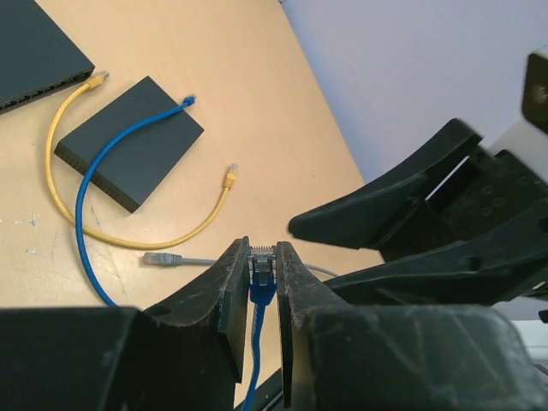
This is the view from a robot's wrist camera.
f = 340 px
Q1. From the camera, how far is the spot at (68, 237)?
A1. 320 mm

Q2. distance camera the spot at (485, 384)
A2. 30 mm

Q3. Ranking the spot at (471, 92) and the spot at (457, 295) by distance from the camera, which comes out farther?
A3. the spot at (471, 92)

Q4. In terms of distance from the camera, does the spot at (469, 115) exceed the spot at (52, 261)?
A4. yep

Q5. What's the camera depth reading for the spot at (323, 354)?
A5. 32 mm

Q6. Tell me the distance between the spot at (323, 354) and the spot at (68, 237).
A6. 354 mm

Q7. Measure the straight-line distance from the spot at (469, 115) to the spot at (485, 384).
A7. 752 mm

